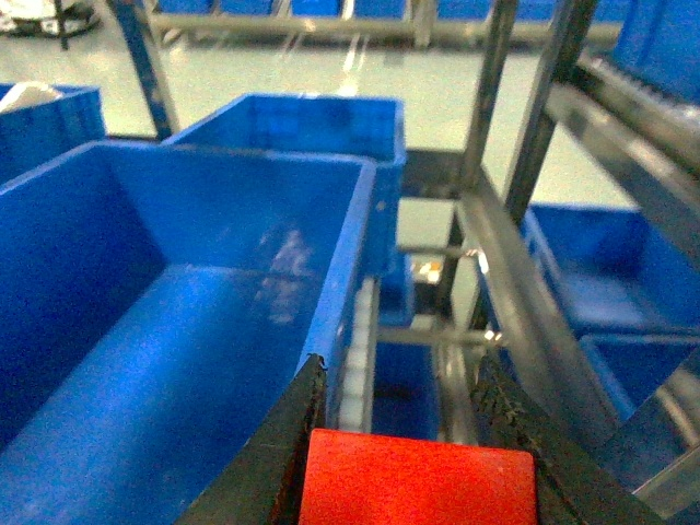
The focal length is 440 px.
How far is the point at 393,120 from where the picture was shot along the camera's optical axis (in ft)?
2.834

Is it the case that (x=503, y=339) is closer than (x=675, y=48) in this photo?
Yes

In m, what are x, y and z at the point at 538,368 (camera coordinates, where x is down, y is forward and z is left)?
(0.109, 0.497, -0.204)

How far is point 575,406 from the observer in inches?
16.99

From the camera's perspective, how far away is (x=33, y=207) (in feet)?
1.429

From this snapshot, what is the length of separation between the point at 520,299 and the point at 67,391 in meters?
0.542

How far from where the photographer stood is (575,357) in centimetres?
46.8

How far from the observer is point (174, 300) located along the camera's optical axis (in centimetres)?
54.3

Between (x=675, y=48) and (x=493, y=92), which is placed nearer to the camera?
(x=675, y=48)

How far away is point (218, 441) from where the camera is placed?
392 millimetres

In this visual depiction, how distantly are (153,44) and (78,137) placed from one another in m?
0.238

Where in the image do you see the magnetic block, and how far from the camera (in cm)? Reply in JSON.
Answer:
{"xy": [416, 480], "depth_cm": 6.8}

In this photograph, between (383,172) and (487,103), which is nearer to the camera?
(383,172)

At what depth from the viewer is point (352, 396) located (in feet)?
1.454

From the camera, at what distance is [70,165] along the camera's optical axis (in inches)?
18.85

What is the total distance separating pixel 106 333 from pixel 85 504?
0.200 m

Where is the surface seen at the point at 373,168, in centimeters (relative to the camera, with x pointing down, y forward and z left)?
(-11.2, 47.4, -1.5)

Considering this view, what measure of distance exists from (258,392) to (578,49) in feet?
2.294
